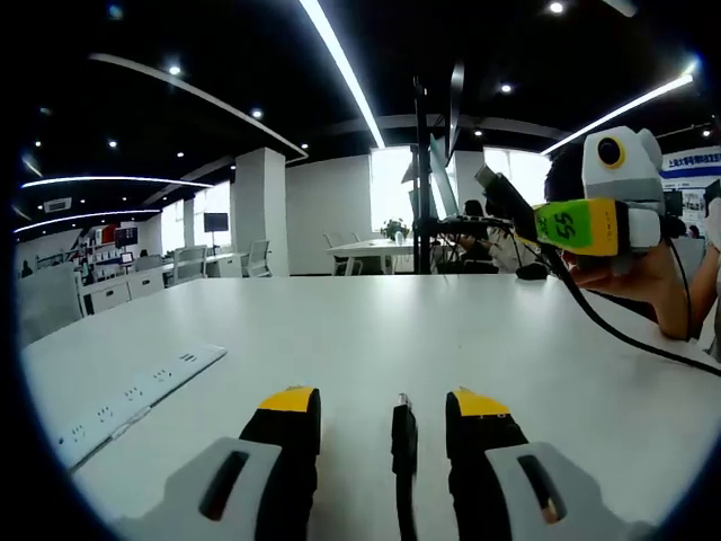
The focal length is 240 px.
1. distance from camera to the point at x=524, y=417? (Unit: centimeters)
around 11 cm
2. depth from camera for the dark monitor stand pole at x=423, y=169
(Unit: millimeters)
around 700 mm
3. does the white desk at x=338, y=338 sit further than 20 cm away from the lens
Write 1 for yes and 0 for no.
1
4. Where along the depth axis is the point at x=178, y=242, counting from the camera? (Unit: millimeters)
around 5208 mm
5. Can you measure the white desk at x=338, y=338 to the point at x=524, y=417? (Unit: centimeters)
around 20 cm
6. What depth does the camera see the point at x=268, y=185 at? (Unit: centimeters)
around 352 cm
